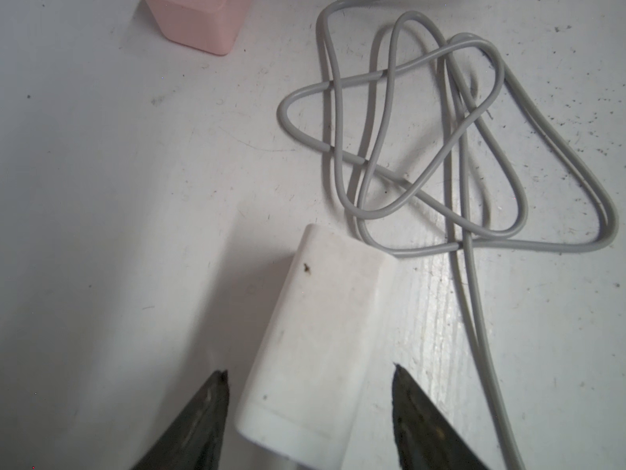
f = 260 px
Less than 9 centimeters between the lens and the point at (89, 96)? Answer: No
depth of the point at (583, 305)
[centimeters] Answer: 14.0
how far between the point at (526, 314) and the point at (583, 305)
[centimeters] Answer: 3.2
